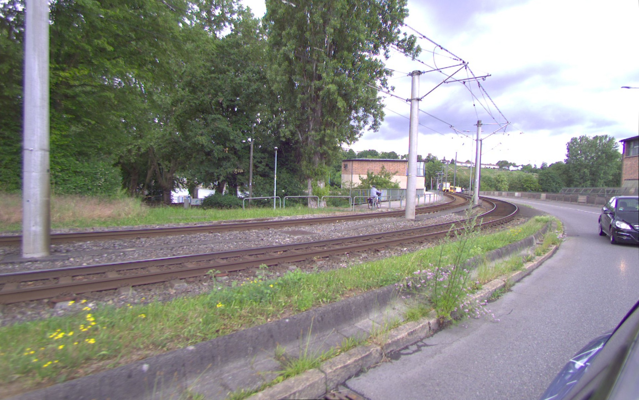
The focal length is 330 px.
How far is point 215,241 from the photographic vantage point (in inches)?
335

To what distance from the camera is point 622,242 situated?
10792 millimetres

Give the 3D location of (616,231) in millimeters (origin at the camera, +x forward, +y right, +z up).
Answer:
(10869, 9919, -1129)

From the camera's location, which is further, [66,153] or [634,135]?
[634,135]

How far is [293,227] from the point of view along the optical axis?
1141 centimetres

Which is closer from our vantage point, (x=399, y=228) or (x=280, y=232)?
(x=280, y=232)

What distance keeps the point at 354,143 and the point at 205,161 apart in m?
11.6

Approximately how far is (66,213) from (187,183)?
15128 mm

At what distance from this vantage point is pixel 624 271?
6.75m

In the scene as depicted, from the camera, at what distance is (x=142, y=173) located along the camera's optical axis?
5572 centimetres

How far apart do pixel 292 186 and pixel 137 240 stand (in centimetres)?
1625

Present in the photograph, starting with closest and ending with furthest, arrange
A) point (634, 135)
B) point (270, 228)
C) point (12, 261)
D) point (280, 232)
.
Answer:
point (12, 261)
point (280, 232)
point (270, 228)
point (634, 135)

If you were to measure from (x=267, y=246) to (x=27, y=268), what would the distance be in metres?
4.41

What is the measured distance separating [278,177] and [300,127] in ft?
14.4

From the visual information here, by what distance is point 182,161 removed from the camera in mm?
26485

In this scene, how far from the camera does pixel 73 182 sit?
46.6 feet

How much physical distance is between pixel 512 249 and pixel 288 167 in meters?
19.8

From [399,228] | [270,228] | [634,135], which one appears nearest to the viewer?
[270,228]

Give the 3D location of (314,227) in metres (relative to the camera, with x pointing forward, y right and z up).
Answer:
(11.67, -0.02, -1.07)

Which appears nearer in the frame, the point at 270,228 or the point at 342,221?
the point at 270,228

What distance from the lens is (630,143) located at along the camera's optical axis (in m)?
46.0

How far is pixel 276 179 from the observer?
2179cm

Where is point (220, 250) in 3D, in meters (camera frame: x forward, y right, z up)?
(7.47, -2.14, -1.18)
